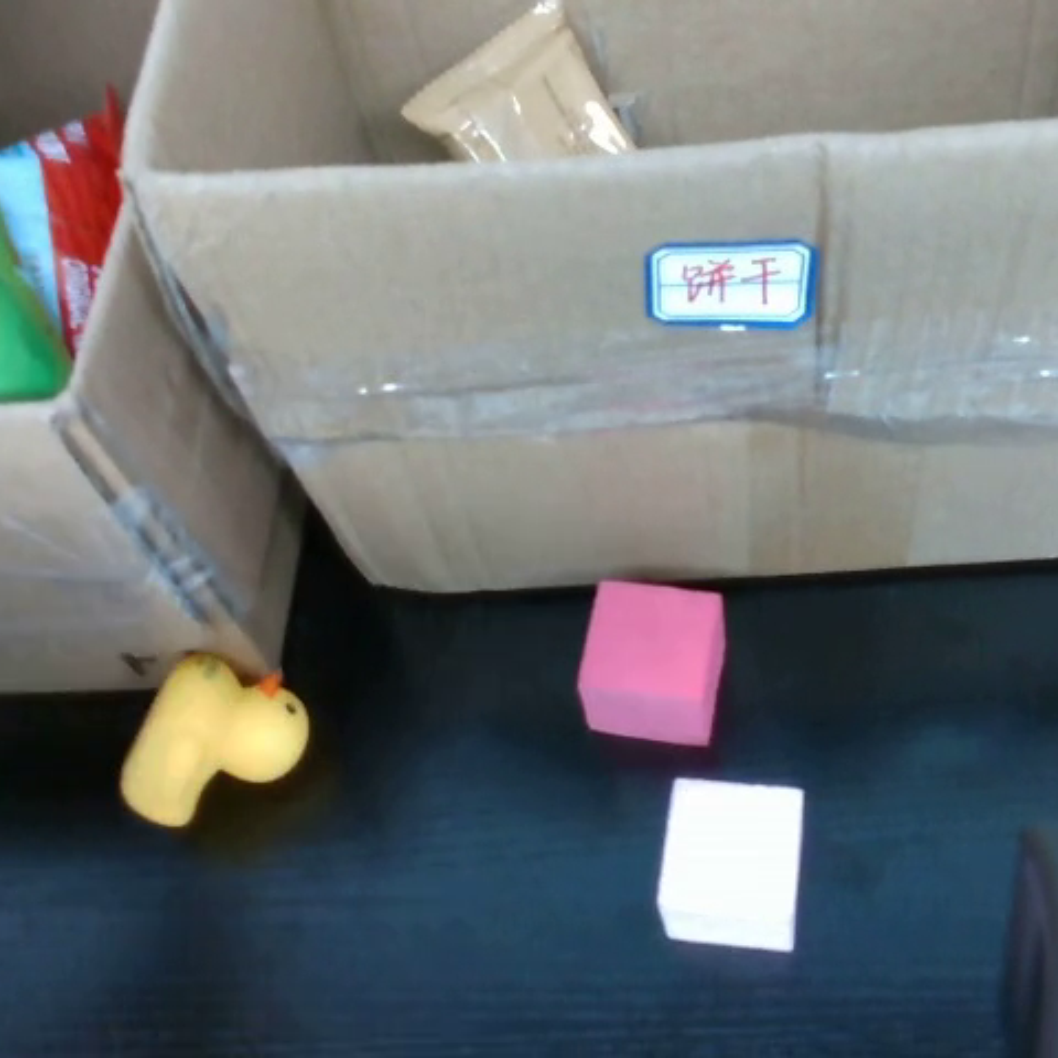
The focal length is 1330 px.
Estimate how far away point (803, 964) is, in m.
0.38
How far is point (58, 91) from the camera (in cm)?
47.2
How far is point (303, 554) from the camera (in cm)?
46.5
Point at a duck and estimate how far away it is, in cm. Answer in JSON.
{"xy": [210, 726], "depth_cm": 40.6}
